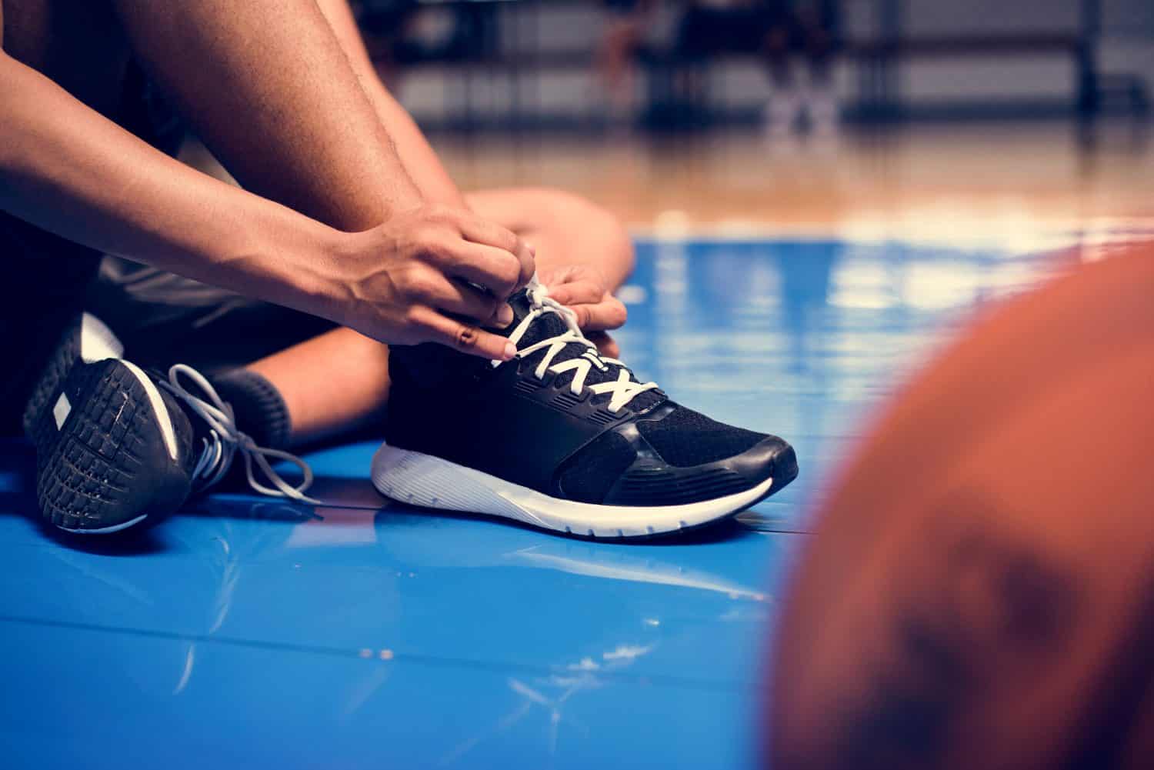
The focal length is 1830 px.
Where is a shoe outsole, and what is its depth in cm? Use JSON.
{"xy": [541, 507], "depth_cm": 124.9}
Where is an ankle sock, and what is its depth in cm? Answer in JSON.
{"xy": [256, 407], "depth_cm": 137.6}
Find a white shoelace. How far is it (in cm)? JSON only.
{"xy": [232, 441], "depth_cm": 131.0}
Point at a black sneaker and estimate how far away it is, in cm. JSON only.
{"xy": [565, 439], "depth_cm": 123.4}
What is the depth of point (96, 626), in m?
1.098
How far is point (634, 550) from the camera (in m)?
1.221
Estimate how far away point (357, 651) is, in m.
1.059
